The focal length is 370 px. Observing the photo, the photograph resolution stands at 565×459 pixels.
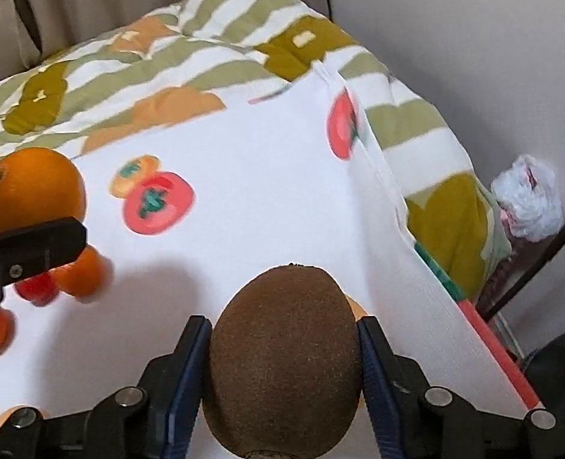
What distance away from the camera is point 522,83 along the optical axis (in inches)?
20.64

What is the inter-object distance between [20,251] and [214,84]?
61.8cm

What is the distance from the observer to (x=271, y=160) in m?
0.284

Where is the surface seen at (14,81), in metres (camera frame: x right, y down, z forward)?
(-0.822, -0.458, 0.840)

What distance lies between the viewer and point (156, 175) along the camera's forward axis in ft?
0.960

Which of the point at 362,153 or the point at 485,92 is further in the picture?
the point at 485,92

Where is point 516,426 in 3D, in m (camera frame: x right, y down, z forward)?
(0.055, 0.046, 0.065)

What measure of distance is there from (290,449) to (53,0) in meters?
1.374

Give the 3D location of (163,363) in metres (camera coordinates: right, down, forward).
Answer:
(-0.032, 0.036, 0.090)

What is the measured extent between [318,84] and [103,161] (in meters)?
0.212

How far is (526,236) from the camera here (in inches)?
21.92

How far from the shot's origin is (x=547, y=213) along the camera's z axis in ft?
1.741

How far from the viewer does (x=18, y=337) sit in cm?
21.5

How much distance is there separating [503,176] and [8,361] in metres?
0.756

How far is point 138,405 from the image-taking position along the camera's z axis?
72 mm

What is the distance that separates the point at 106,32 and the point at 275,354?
1.365 meters

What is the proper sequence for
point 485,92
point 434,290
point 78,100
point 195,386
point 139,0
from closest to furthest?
point 195,386, point 434,290, point 485,92, point 78,100, point 139,0

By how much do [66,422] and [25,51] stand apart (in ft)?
4.249

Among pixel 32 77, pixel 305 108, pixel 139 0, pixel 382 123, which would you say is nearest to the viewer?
pixel 305 108

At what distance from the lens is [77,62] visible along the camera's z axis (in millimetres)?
754

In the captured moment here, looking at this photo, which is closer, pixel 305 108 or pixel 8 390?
pixel 8 390

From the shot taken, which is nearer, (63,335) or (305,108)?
(63,335)

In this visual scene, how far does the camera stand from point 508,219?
567mm
